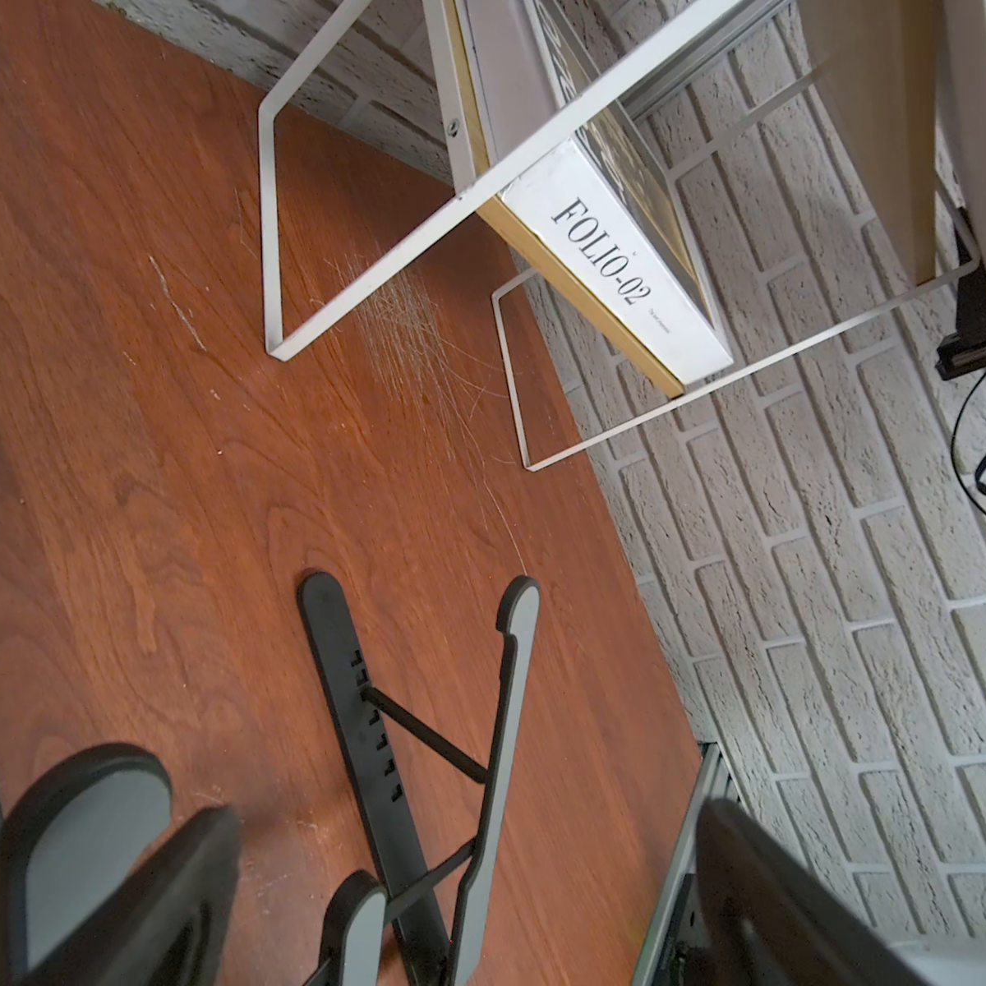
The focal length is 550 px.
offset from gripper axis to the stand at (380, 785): left by 4.9 cm, then down by 17.6 cm
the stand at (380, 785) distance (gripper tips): 23.3 cm
